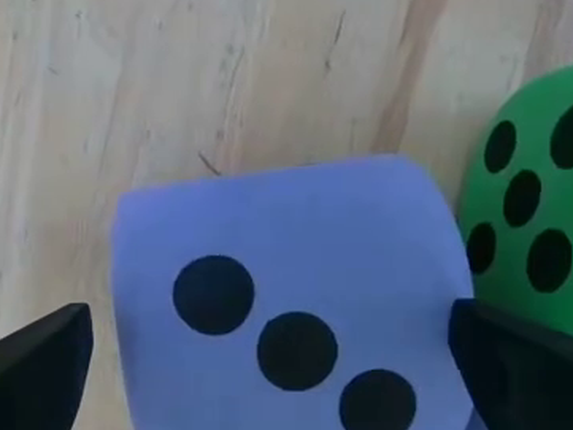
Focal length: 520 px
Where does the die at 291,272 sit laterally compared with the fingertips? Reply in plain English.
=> Should be 0.4 cm to the right.
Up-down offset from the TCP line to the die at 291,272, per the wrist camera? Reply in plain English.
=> It's 0.9 cm up.
